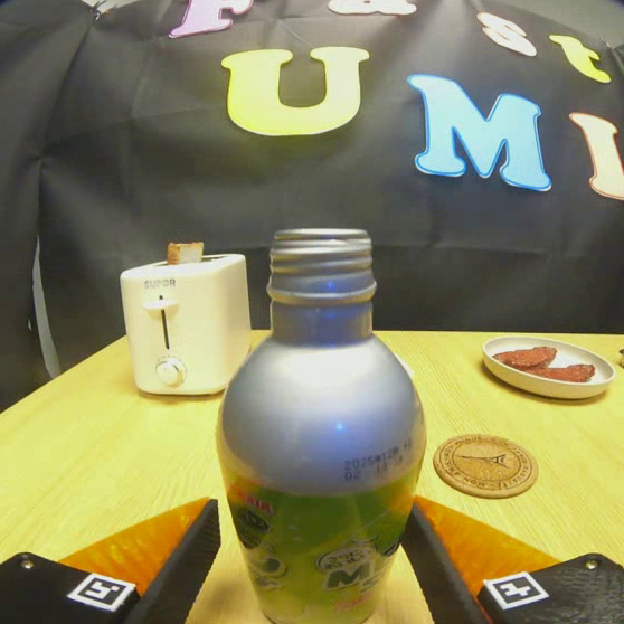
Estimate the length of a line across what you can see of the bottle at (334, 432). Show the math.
Physical size ~ 5.6 cm
Opposite edges: (217, 432), (424, 432)
Size in pixels = 424 - 217 = 207 px
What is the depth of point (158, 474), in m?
0.246
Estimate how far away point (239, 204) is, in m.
0.601
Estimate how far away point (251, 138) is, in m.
0.556
